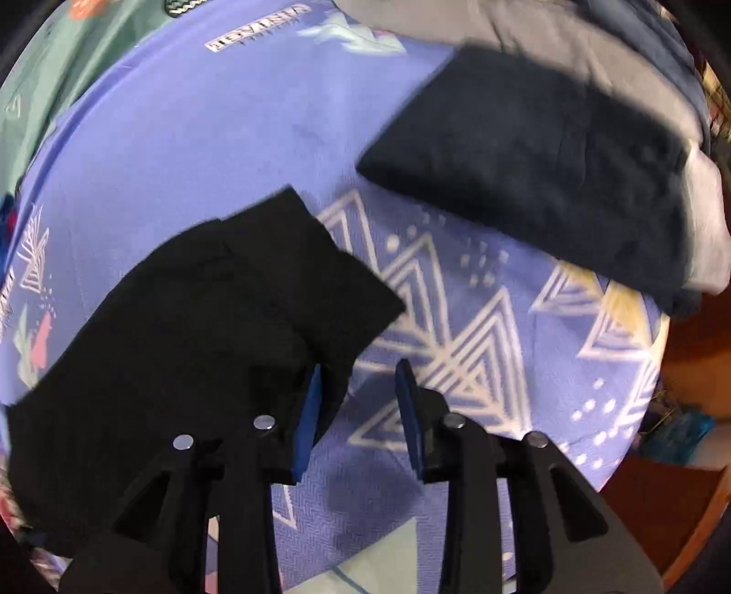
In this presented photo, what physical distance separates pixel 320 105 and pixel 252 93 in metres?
0.084

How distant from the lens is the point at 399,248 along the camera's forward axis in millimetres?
156

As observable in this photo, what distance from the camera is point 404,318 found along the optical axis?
0.461 ft

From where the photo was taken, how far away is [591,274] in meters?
0.126

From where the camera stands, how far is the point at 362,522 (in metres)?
0.101

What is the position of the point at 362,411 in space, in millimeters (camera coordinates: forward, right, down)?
(124, 0, 53)

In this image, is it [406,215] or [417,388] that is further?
[406,215]

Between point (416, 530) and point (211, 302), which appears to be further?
point (211, 302)

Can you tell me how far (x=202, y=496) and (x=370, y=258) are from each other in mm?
136

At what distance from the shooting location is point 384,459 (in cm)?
11.3

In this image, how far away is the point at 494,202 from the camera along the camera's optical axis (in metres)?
0.126

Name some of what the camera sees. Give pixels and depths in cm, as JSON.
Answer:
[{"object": "folded dark navy garment", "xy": [548, 183], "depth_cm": 11.7}, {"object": "bare sheet", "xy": [457, 342], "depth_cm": 13.1}, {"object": "pants", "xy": [206, 328], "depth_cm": 13.4}]

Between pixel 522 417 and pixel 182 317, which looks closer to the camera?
pixel 522 417

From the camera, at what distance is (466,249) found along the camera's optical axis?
0.150 meters

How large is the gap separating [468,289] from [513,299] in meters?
0.026

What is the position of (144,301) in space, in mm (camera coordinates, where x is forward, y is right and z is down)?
(143, -141, 2)

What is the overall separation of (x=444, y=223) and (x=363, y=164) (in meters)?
0.061

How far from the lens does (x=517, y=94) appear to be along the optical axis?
0.438ft
